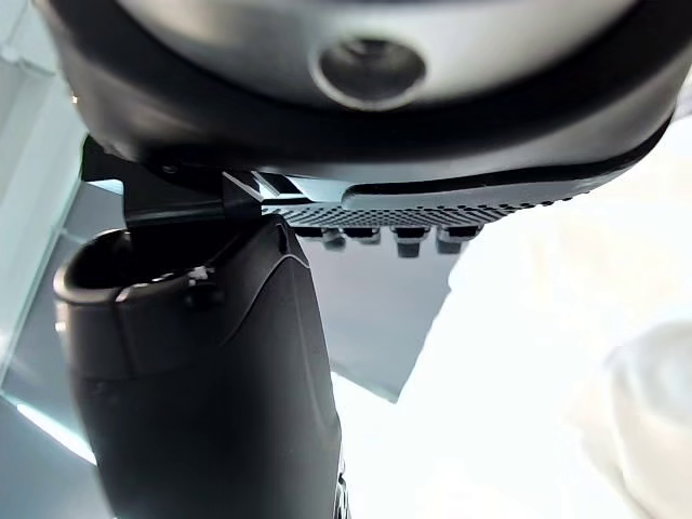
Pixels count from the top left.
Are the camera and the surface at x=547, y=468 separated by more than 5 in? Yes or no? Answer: Yes.
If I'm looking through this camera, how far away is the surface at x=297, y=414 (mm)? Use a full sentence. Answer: The surface at x=297, y=414 sits 68 mm from the camera.
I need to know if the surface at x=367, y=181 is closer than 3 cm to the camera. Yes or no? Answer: No.
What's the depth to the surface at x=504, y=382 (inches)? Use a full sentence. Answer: From the viewpoint of this photo, the surface at x=504, y=382 is 14.5 in away.
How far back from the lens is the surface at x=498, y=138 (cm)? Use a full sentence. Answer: The camera is separated from the surface at x=498, y=138 by 4.9 cm.
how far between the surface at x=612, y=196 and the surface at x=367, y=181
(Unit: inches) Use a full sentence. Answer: Measured point to point, the surface at x=612, y=196 and the surface at x=367, y=181 are 12.2 in apart.
